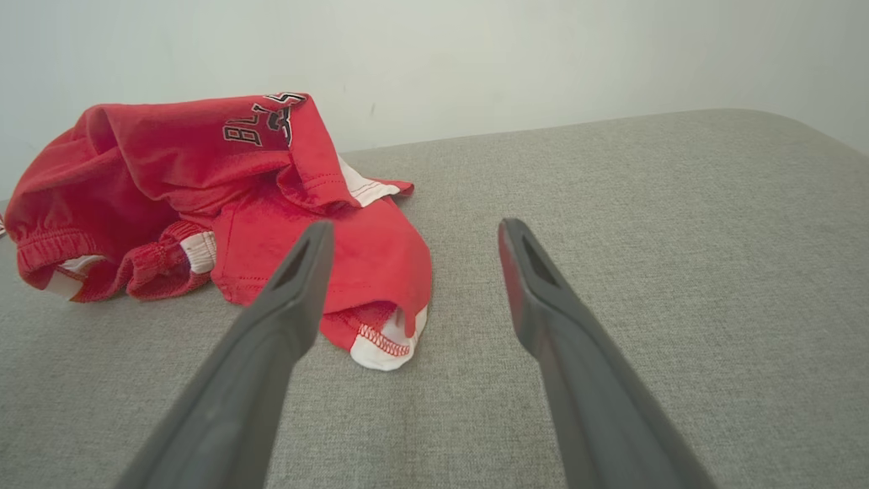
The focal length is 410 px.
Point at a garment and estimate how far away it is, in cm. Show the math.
Pixel: (170, 196)
Endpoints: (33, 161), (427, 251)
Span in the image = √((427 - 33)² + (251 - 161)²) = 404 px
True span ≈ 23.5 cm
Distance from the camera = focal length · true span / span in the image = 410 · 23.5 / 404 = 23.8 cm
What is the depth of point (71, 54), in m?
0.583
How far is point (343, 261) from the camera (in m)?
0.232
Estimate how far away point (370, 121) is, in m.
0.618
